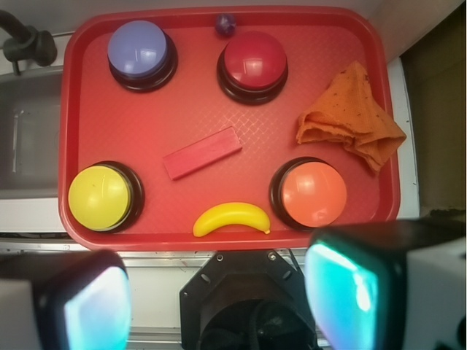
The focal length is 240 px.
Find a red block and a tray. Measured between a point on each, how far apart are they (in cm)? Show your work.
Red block: pixel (202, 152), depth ≈ 28.1 cm
Tray: pixel (147, 124), depth ≈ 29.3 cm
Gap in the image plane ≈ 7.8 cm
Depth gap = 29.3 - 28.1 = 1.2 cm
Total distance = sqrt(gap in the image plane^2 + depth gap^2) = sqrt(7.8^2 + 1.2^2) = 7.9 cm
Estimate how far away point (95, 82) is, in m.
0.296
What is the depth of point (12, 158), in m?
0.290
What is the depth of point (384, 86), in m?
0.283
